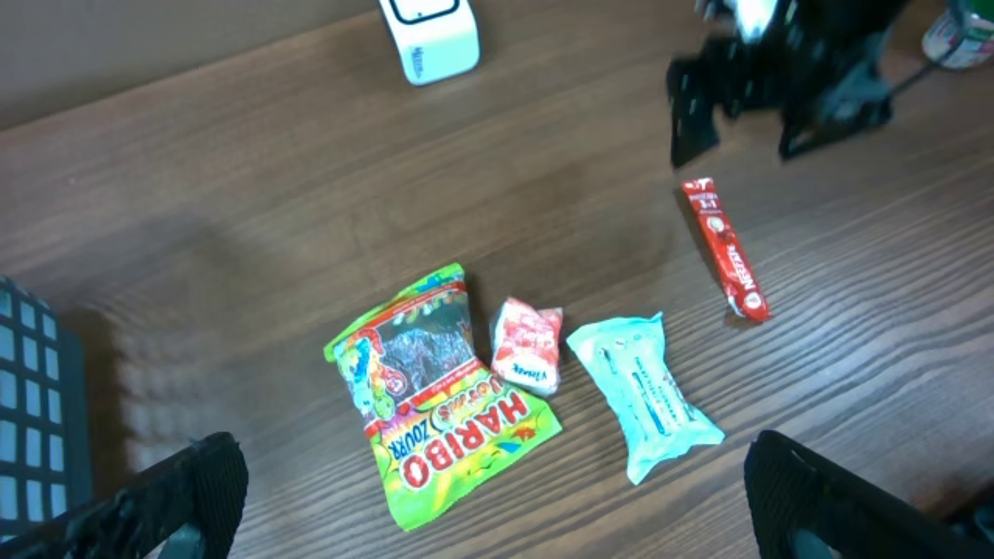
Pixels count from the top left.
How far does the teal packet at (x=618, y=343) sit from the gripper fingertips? ~32.3 cm
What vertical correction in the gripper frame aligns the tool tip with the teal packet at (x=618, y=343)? down: 15.1 cm
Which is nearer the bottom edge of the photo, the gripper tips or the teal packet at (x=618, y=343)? the gripper tips
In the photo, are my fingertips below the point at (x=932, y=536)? no
